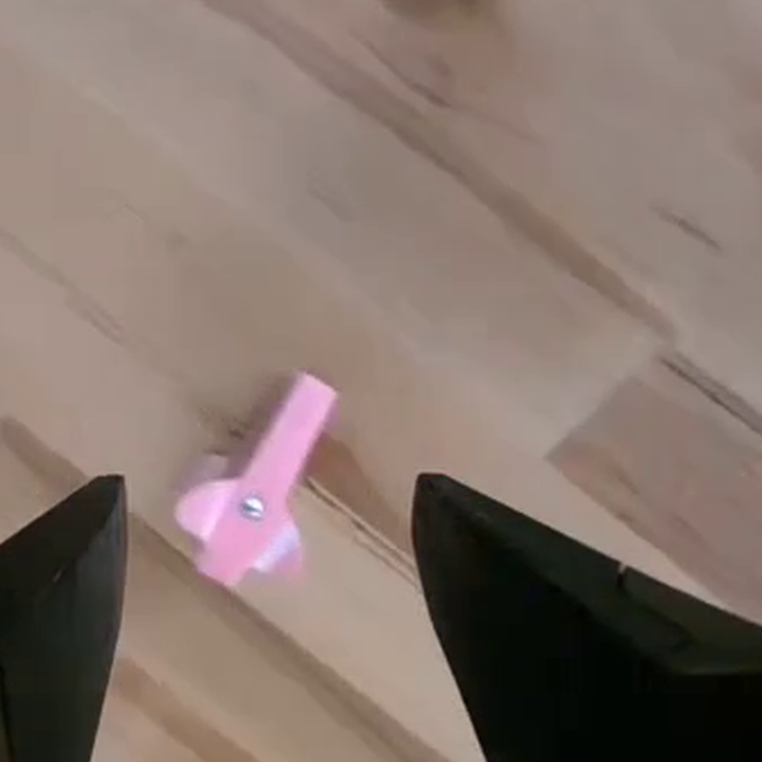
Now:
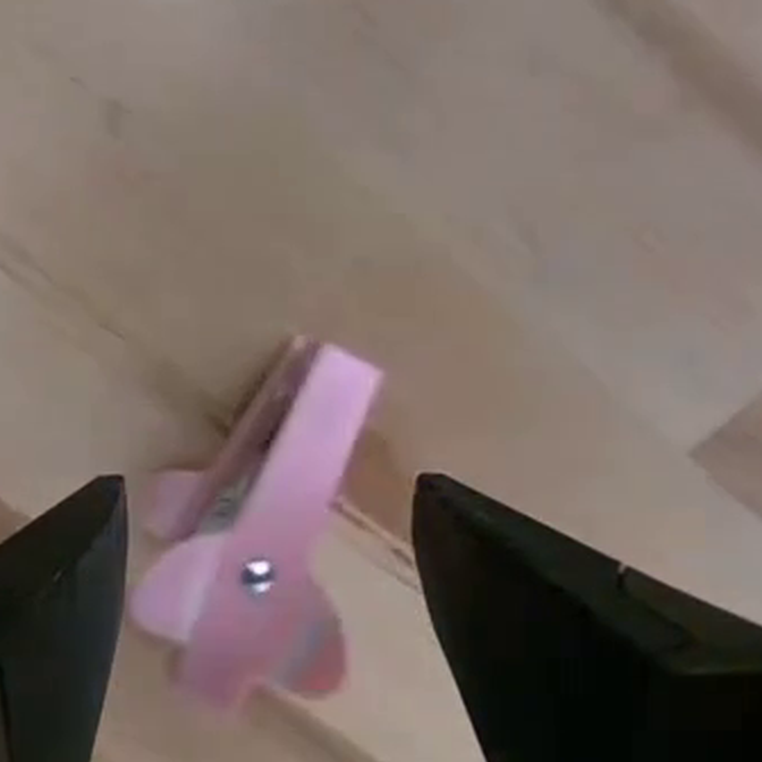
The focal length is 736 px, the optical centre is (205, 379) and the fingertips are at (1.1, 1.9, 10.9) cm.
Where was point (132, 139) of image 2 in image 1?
[184, 254]
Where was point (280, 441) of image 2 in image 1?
[269, 429]
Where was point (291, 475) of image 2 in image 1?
[276, 449]
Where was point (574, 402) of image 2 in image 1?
[465, 419]
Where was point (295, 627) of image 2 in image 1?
[274, 538]
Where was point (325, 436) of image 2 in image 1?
[299, 428]
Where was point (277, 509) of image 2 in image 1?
[266, 470]
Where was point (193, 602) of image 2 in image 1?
[213, 517]
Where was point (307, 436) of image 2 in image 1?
[287, 427]
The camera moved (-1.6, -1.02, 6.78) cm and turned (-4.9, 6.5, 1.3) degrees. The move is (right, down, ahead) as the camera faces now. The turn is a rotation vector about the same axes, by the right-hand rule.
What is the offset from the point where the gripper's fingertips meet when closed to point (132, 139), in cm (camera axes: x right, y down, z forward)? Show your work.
In image 1: (184, 254)
Lens distortion: small
Corrected for the turn = (184, 254) rotated by (4.9, -6.5, -1.3) degrees = (95, 188)
Disparity in y = 188 - 139 = 49 px
Pixels from centre = 188 - 379 = -191 px
Depth = (focal length * move down - pixels from centre * move ahead) / disparity = (736 * (-1.02) - (-191) * 6.78) / 49 = (-750.72 - (-1294.98)) / 49 = 544.26 / 49 = 11.1 cm
Right of the camera = (x - centre x) * depth / focal length = (132 - 205) * 11.1 / 736 = -1.1 cm
Down from the camera = (y - centre y) * depth / focal length = (139 - 379) * 11.1 / 736 = -3.6 cm
Offset = (right, down, depth) - fingertips = (-1.1, -3.6, 11.1) - (1.1, 1.9, 10.9) = (-2.2, -5.5, 0.2) cm
Would the fingertips close on that exact spot? no
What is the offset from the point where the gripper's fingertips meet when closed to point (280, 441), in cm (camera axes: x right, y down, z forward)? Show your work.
In image 1: (269, 429)
Lens distortion: small
Corrected for the turn = (269, 429) rotated by (4.9, -6.5, -1.3) degrees = (186, 365)
Disparity in x = 186 - 280 = -94 px
Pixels from centre = 186 - 205 = -19 px
Depth = (focal length * move right - pixels from centre * move ahead) / disparity = (736 * (-1.6) - (-19) * 6.78) / (-94) = (-1177.6 - (-128.82)) / (-94) = -1048.78 / (-94) = 11.2 cm
Right of the camera = (x - centre x) * depth / focal length = (280 - 205) * 11.2 / 736 = 1.1 cm
Down from the camera = (y - centre y) * depth / focal length = (441 - 379) * 11.2 / 736 = 0.9 cm
Offset = (right, down, depth) - fingertips = (1.1, 0.9, 11.2) - (1.1, 1.9, 10.9) = (0.0, -1.0, 0.3) cm
Would the fingertips close on that exact spot? maybe
